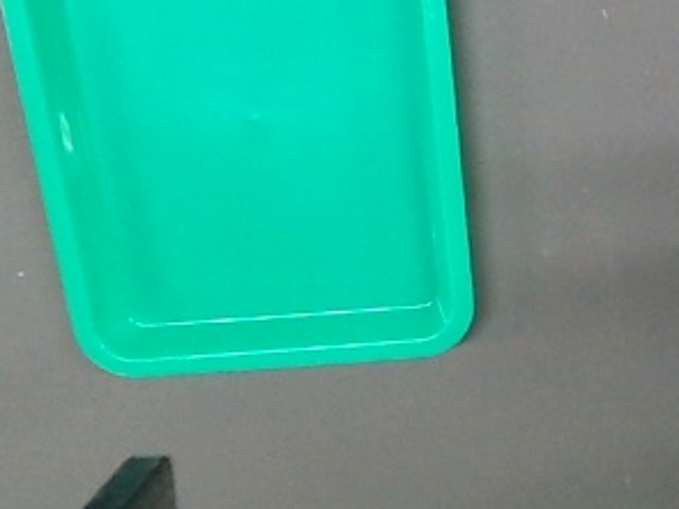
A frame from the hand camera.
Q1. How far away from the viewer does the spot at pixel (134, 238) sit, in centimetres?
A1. 63.1

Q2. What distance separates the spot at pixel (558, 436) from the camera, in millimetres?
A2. 632

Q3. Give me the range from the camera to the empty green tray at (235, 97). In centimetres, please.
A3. 58.5

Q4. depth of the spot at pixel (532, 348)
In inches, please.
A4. 24.1

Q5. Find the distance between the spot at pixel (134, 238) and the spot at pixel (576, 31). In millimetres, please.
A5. 323

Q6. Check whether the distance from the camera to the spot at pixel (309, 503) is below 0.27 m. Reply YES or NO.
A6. NO

